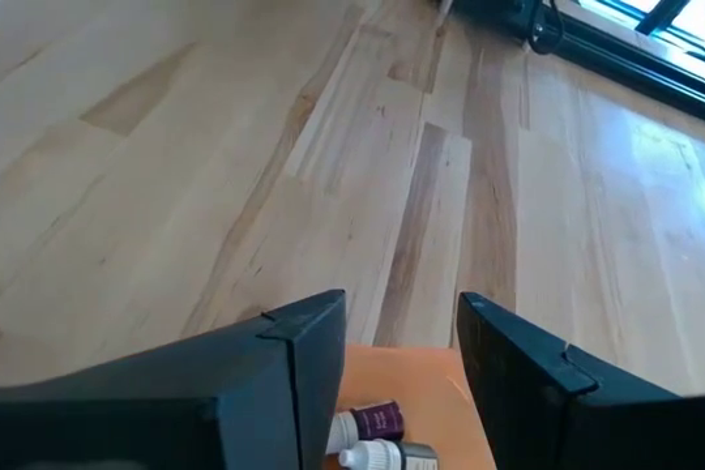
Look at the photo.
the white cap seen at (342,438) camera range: 18 centimetres
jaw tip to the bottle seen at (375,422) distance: 11 centimetres
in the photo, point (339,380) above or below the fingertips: below
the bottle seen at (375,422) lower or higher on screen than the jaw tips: lower
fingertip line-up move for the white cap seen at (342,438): 2 centimetres to the left / 9 centimetres down
